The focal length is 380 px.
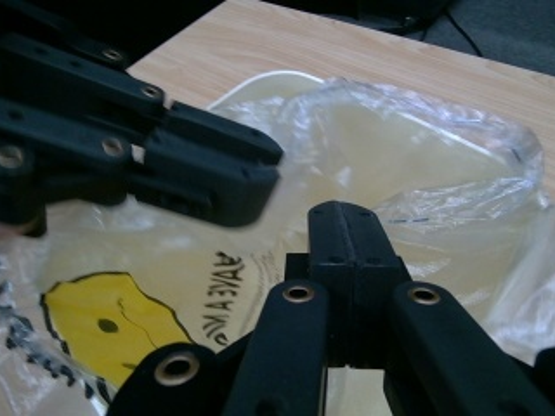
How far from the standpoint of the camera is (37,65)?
12.3 cm

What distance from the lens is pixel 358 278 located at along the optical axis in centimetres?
7.6

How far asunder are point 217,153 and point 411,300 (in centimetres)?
6.8

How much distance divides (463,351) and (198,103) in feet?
1.421

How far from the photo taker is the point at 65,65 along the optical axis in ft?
0.416

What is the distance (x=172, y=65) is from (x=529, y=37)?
1.439m

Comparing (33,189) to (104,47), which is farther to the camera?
(104,47)

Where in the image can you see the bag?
(425,148)

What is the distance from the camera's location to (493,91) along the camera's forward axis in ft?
1.154

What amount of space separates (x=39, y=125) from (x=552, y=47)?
1670mm

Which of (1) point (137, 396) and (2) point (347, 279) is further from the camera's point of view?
(2) point (347, 279)

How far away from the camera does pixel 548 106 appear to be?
0.326 meters

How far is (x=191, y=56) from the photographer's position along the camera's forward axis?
511 millimetres

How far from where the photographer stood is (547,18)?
1.372 meters

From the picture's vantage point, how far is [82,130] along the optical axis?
0.114 metres

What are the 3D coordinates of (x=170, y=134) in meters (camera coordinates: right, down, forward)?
(-0.031, -0.021, 0.112)

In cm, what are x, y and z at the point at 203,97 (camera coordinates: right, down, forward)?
(-8.5, -12.9, 44.8)
